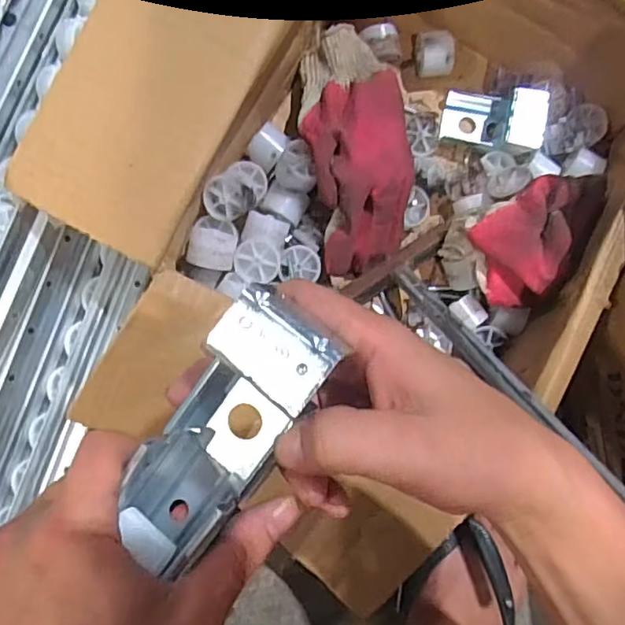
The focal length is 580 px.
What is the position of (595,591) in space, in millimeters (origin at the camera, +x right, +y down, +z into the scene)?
(111, 110, 228)

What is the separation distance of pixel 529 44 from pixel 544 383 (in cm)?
29.9

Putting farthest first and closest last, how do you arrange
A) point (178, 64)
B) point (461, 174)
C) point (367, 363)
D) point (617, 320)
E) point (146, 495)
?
point (461, 174)
point (617, 320)
point (178, 64)
point (146, 495)
point (367, 363)

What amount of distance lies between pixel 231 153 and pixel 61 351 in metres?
0.20

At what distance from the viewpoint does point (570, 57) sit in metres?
0.49

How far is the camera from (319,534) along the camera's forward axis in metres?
0.41

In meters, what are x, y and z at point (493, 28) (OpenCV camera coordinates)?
(0.155, -0.243, 0.498)

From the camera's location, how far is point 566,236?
17.15 inches

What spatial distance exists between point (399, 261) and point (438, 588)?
0.25 m

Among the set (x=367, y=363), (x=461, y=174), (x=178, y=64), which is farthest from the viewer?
(x=461, y=174)

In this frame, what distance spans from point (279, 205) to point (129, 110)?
0.456 ft

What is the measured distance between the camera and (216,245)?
16.55 inches

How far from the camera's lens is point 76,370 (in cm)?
42.6

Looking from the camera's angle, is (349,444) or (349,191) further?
(349,191)

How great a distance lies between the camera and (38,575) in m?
0.19

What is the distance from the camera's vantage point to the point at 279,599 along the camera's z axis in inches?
18.61

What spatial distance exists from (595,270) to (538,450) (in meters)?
0.22

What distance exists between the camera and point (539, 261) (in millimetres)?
434

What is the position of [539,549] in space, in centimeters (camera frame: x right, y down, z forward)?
(9.2, 9.6, 23.6)

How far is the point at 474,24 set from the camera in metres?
0.50

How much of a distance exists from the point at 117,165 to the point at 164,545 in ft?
0.78

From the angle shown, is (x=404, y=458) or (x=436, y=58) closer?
(x=404, y=458)

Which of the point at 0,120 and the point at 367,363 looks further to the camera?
the point at 0,120
